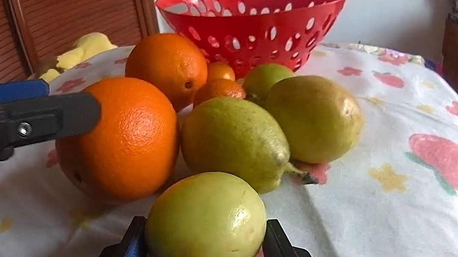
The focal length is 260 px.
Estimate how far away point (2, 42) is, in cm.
63.0
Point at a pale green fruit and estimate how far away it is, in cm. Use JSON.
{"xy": [206, 226], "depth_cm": 8.7}
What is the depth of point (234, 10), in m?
0.39
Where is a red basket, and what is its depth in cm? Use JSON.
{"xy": [241, 31], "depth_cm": 22.5}
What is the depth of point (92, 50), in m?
0.70
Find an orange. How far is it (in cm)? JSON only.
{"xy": [125, 159], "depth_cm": 12.9}
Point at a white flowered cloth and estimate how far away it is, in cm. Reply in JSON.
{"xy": [422, 205], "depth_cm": 13.1}
